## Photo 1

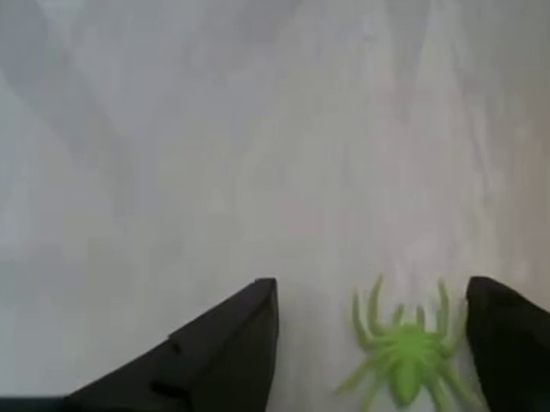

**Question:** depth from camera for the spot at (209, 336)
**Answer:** 8 centimeters

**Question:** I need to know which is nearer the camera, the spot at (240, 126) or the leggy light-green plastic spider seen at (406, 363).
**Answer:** the leggy light-green plastic spider seen at (406, 363)

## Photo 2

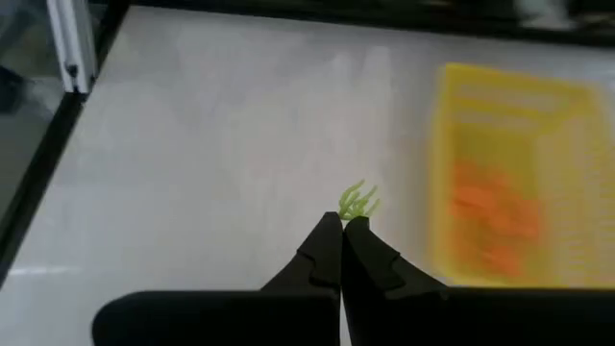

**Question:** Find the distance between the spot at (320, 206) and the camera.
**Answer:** 23 centimeters

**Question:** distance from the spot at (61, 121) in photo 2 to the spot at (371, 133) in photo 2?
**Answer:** 26 centimeters

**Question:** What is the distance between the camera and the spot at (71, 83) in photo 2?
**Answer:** 26 centimeters

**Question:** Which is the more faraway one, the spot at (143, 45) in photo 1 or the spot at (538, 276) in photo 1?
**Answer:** the spot at (143, 45) in photo 1

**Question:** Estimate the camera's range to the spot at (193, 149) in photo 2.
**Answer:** 25 centimeters

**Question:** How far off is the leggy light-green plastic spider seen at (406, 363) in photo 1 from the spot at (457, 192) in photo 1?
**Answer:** 5 centimeters

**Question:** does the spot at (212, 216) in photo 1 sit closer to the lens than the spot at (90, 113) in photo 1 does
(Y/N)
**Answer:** Y

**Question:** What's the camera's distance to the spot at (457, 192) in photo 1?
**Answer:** 12 centimeters

